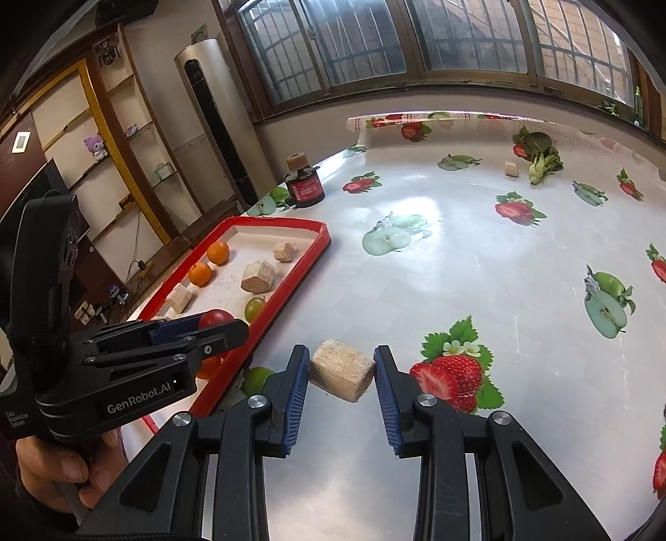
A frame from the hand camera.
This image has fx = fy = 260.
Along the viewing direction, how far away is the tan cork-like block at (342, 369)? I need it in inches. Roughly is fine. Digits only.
4

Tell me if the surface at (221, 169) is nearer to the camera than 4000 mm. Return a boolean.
true

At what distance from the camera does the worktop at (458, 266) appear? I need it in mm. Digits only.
238

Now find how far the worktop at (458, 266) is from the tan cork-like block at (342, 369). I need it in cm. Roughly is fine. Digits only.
18

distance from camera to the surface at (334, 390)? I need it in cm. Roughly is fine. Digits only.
11

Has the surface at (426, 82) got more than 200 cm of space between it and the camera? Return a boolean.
false

